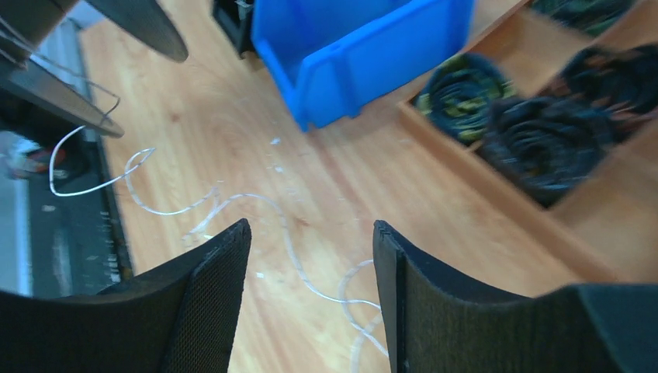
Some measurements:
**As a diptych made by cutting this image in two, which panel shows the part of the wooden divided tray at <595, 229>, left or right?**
Right

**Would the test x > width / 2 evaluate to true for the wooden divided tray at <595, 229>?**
Yes

